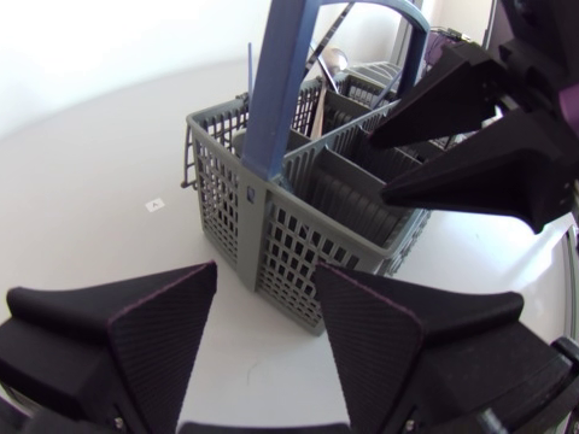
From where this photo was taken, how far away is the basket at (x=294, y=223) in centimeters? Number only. 14.0
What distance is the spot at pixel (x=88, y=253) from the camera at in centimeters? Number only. 20.3
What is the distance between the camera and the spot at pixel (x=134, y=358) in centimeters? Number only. 4.4
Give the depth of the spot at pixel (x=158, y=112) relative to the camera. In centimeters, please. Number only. 39.3
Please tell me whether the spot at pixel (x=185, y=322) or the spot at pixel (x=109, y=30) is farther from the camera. spot at pixel (x=109, y=30)
